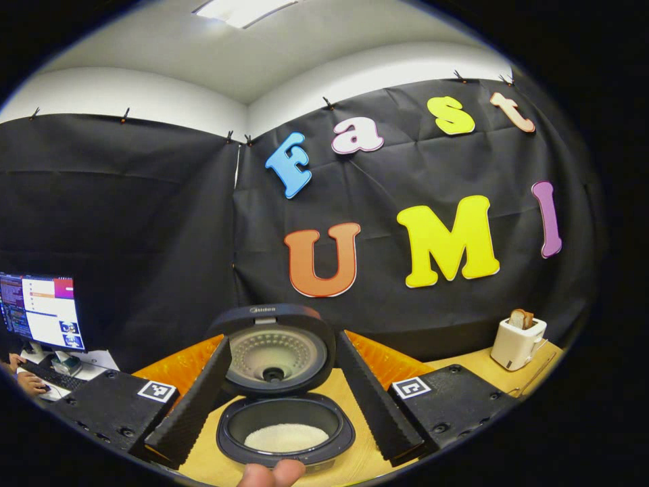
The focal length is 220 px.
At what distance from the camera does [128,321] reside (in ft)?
1.650

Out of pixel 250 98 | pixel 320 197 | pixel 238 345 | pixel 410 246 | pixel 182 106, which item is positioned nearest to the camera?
pixel 238 345

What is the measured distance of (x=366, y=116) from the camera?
760 millimetres

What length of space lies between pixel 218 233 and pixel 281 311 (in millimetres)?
779

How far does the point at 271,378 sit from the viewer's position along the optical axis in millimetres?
294

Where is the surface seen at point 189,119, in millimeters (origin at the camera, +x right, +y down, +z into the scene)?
(-966, -1100, 1132)

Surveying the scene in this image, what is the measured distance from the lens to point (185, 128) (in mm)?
790

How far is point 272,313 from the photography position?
25.8cm

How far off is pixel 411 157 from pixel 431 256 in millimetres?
388

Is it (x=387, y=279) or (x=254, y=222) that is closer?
(x=387, y=279)

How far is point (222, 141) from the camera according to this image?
98.7cm

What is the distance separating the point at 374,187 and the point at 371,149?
18.1 cm

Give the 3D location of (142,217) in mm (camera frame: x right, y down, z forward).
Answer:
(-700, -122, 612)

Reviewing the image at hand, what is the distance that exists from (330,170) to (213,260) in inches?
26.11

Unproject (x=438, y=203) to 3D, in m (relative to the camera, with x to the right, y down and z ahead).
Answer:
(0.371, -0.143, 0.611)

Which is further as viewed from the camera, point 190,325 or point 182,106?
point 182,106

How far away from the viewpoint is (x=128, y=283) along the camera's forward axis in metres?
0.535

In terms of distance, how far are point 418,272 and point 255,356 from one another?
54.0 centimetres

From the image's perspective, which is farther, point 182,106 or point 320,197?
point 182,106

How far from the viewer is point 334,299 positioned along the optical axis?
0.731 metres

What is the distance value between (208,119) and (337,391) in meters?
2.059

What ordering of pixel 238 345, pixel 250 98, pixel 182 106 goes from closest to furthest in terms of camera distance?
pixel 238 345 < pixel 182 106 < pixel 250 98

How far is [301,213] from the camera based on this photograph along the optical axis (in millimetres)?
856
